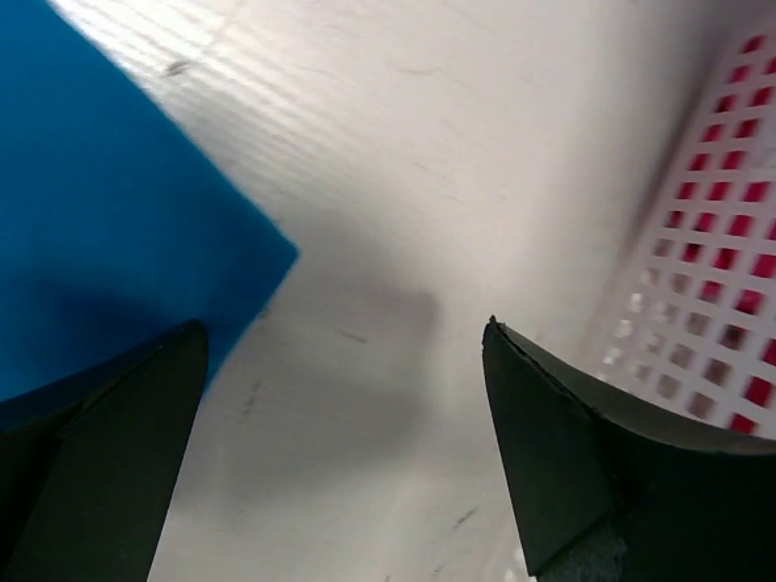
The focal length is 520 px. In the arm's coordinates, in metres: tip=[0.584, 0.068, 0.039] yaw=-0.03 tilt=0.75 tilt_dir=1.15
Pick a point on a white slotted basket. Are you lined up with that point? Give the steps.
White slotted basket: pixel (690, 340)
Spot straight below the gripper: (326, 313)
Gap right in the image ≈ 0.099 m
Gap up in the image ≈ -0.003 m
Image right, in the arm's axes = (cos(yaw), sin(yaw)) = (cos(-0.03), sin(-0.03)) = (1.000, -0.030)
Image up, in the arm's axes = (-sin(yaw), cos(yaw)) = (0.030, 1.000)
Move = gap right * image right + gap up * image up = 0.099 * (1.000, -0.030) + (-0.003) * (0.030, 1.000) = (0.099, -0.006) m
New position = tip + move = (0.584, 0.068) + (0.099, -0.006) = (0.683, 0.062) m
Length of the move = sqrt(0.099^2 + (-0.006)^2) = 0.099 m
Lined up (within 0.02 m)? 0.099 >= 0.02, so no
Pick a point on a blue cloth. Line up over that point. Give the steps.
Blue cloth: pixel (96, 233)
Spot straight below the gripper: (326, 313)
Gap right in the image ≈ -0.065 m
Gap up in the image ≈ 0.029 m
Image right, in the arm's axes = (cos(yaw), sin(yaw)) = (cos(-0.03), sin(-0.03)) = (1.000, -0.030)
Image up, in the arm's axes = (-sin(yaw), cos(yaw)) = (0.030, 1.000)
Move = gap right * image right + gap up * image up = -0.065 * (1.000, -0.030) + 0.029 * (0.030, 1.000) = (-0.064, 0.031) m
New position = tip + move = (0.584, 0.068) + (-0.064, 0.031) = (0.520, 0.099) m
Length of the move = sqrt((-0.064)^2 + 0.031^2) = 0.071 m
Lined up before moving (within 0.02 m)? 0.071 >= 0.02, so no
